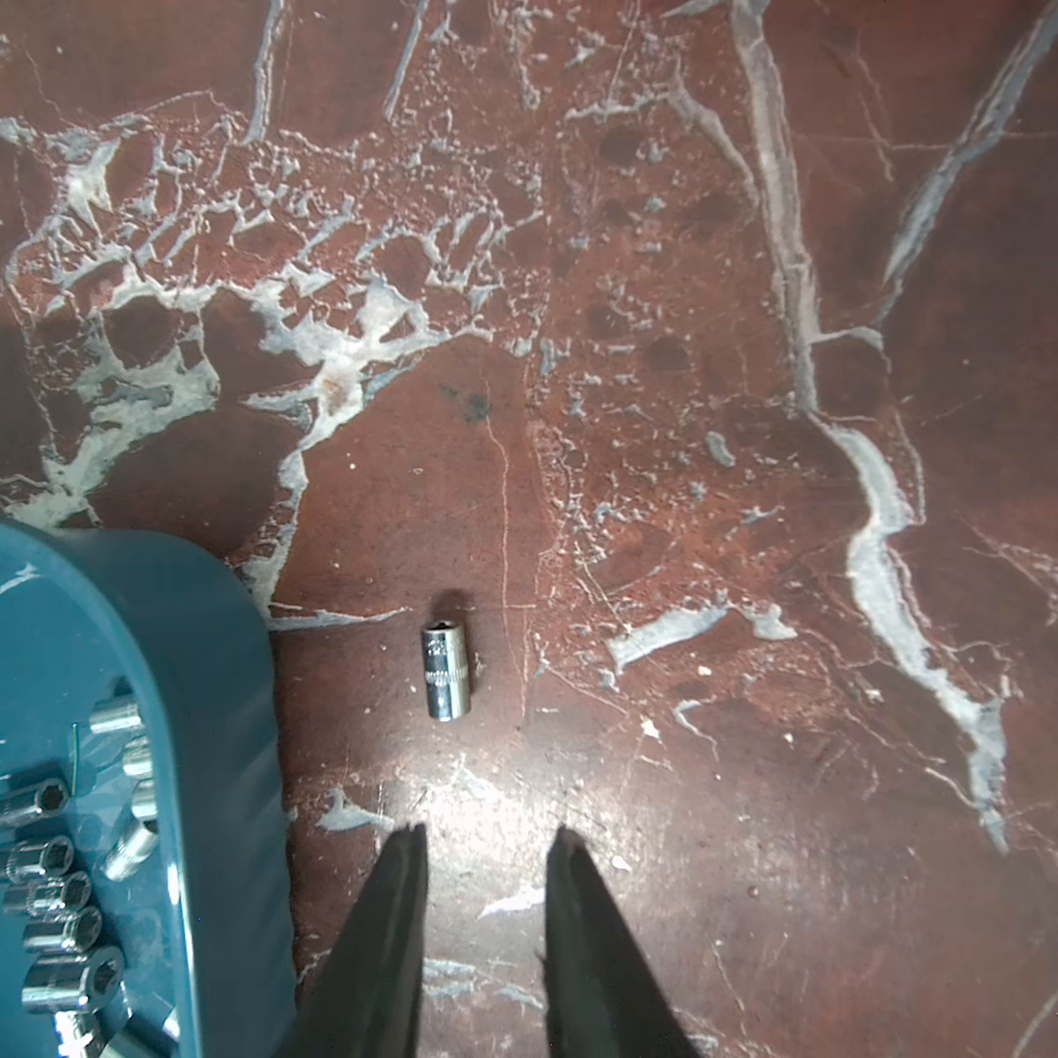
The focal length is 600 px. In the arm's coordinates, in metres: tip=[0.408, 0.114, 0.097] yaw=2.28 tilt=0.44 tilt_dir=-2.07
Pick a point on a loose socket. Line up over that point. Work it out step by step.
Loose socket: at (446, 671)
Where the gripper would land: (530, 688)
Error right in the picture ≈ -0.023 m
Error up in the picture ≈ 0.007 m
Picture right, in the arm's axes = (cos(yaw), sin(yaw)) = (cos(2.28), sin(2.28)) = (-0.651, 0.759)
Picture up, in the arm's axes = (-sin(yaw), cos(yaw)) = (-0.759, -0.651)
Move = error right × picture right + error up × picture up = -0.023 × (-0.651, 0.759) + 0.007 × (-0.759, -0.651) = (0.010, -0.022) m
New position = tip + move = (0.408, 0.114) + (0.010, -0.022) = (0.418, 0.092) m
Length of the move = √(0.010² + (-0.022)²) = 0.024 m
Lined up already (within 0.02 m)? 0.024 ≥ 0.02, so no
